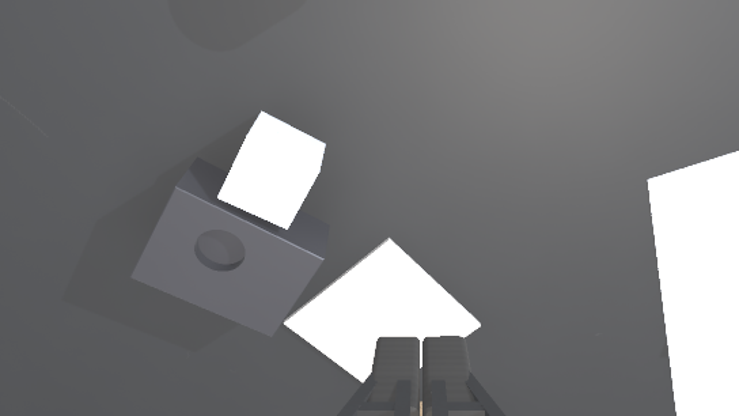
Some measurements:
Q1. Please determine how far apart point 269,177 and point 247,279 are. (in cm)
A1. 6 centimetres

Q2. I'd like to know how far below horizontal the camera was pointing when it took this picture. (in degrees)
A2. 62°

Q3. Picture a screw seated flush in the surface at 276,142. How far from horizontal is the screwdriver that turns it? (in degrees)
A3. 1°

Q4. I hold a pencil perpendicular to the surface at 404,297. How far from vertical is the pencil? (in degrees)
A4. 0°

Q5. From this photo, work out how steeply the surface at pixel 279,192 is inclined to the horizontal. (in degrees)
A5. 0°

